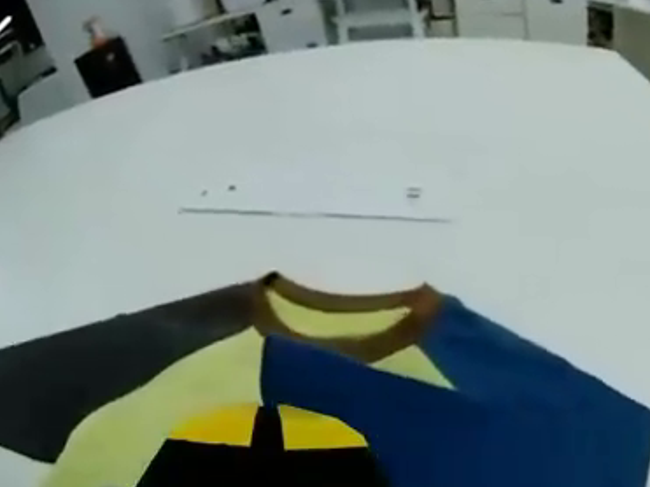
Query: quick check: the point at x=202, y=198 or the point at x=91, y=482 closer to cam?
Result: the point at x=91, y=482
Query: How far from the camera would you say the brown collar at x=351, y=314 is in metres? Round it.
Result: 0.25 m
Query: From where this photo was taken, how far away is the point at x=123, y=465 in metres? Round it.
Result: 0.18 m
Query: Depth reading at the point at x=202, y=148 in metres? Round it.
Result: 0.50 m
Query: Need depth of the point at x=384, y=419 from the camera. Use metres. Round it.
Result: 0.18 m
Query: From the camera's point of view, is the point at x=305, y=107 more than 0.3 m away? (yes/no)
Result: yes
